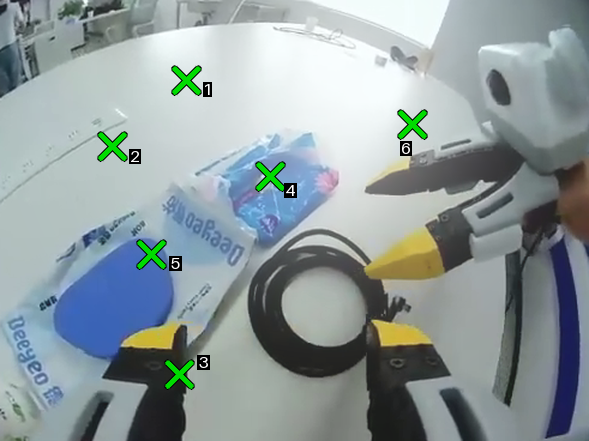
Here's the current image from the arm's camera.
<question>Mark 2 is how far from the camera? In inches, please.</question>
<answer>9.4</answer>
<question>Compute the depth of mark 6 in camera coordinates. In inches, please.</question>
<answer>19.0</answer>
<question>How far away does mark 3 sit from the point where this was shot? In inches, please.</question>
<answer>2.9</answer>
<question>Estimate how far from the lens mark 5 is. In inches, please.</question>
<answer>6.6</answer>
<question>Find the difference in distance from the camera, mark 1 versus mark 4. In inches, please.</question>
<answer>5.7</answer>
